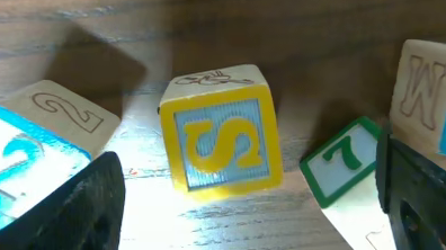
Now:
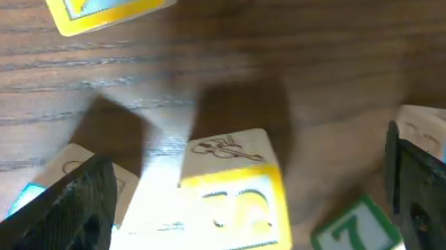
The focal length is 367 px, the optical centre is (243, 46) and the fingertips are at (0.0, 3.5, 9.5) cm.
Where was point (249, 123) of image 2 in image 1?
[239, 58]
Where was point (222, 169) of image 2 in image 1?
[205, 92]
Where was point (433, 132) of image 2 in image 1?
[440, 57]
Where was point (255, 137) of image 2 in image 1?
[245, 70]
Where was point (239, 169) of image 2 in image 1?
[224, 91]
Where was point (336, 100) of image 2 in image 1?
[333, 34]
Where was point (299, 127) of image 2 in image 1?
[293, 63]
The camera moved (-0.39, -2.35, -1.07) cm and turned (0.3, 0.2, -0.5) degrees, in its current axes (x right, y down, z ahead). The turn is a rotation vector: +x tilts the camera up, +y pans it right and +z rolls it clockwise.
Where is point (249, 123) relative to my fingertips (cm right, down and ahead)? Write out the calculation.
In image 1: (239, 58)
Lens distortion: small
With the camera's turn undone = (239, 58) rotated by (-0.3, -0.2, 0.5) degrees = (238, 60)
Disparity in y = 60 − 123 = -63 px
Pixels from centre = 60 − 46 = 14 px
Depth = (focal length × move down − pixels from centre × move ahead) / disparity = (367 × (-2.35) − 14 × (-1.07)) / (-63) = (-862.45 − (-14.98)) / (-63) = -847.47 / (-63) = 13.5 cm
Right of the camera = (x − centre x) × depth / focal length = (249 − 243) × 13.5 / 367 = 0.2 cm
Down from the camera = (y − centre y) × depth / focal length = (123 − 46) × 13.5 / 367 = 2.8 cm
Offset = (right, down, depth) − fingertips = (0.2, 2.8, 13.5) − (0.0, 3.5, 9.5) = (0.2, -0.7, 4.0) cm
Between the fingers? no
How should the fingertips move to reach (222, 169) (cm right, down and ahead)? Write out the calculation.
In image 1: (205, 92)
Lens distortion: small
With the camera's turn undone = (205, 92) rotated by (-0.3, -0.2, 0.5) degrees = (203, 94)
Disparity in y = 94 − 169 = -75 px
Pixels from centre = 94 − 46 = 48 px
Depth = (focal length × move down − pixels from centre × move ahead) / disparity = (367 × (-2.35) − 48 × (-1.07)) / (-75) = (-862.45 − (-51.36)) / (-75) = -811.09 / (-75) = 10.8 cm
Right of the camera = (x − centre x) × depth / focal length = (222 − 243) × 10.8 / 367 = -0.6 cm
Down from the camera = (y − centre y) × depth / focal length = (169 − 46) × 10.8 / 367 = 3.6 cm
Offset = (right, down, depth) − fingertips = (-0.6, 3.6, 10.8) − (0.0, 3.5, 9.5) = (-0.6, 0.1, 1.3) cm
Between the fingers? maybe
